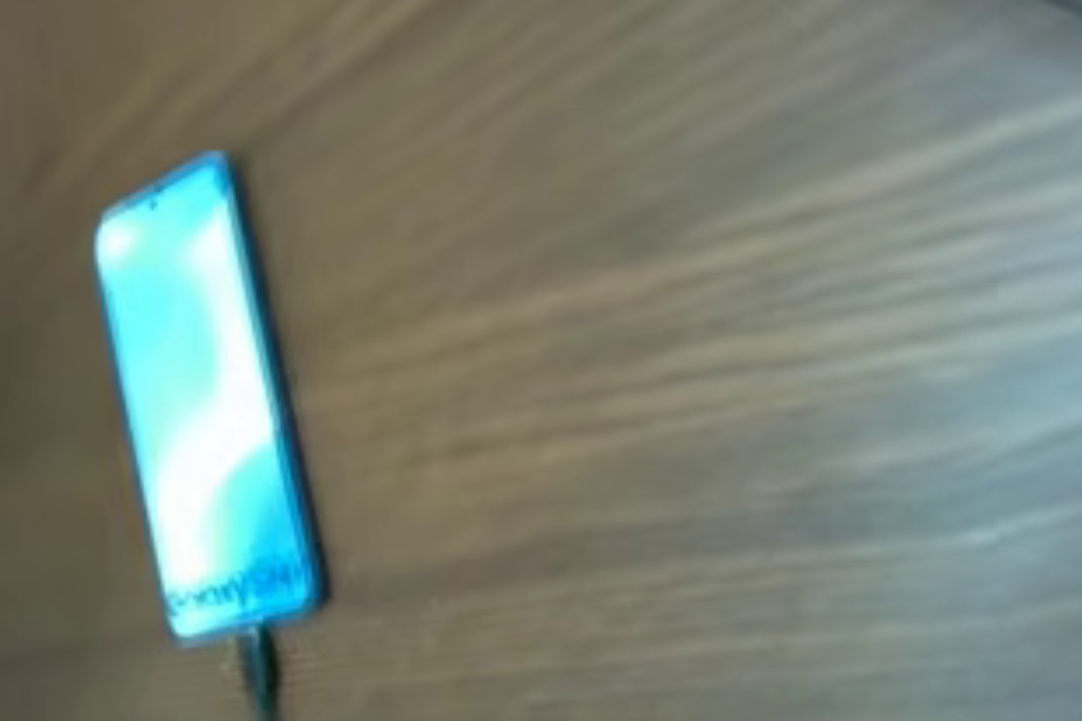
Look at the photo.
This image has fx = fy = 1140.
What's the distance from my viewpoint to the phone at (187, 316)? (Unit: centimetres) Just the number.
40.2
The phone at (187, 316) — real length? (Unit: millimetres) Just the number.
161
